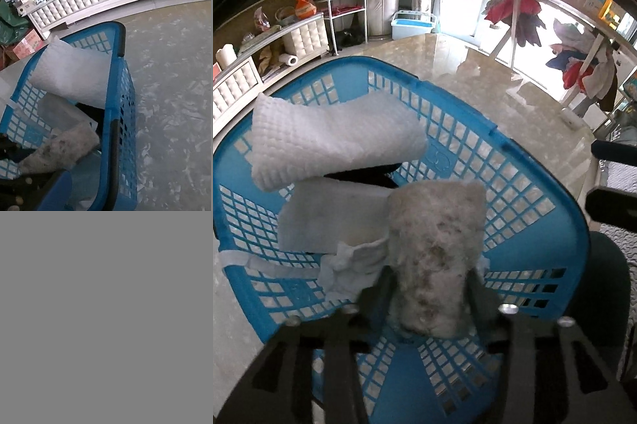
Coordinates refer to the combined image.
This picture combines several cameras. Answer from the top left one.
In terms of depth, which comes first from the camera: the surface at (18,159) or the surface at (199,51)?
The surface at (18,159)
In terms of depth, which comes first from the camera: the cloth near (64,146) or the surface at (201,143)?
The cloth near (64,146)
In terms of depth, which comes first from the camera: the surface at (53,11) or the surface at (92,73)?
The surface at (92,73)
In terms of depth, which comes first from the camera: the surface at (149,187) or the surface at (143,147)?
The surface at (149,187)
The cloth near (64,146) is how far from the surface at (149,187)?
5.1 inches
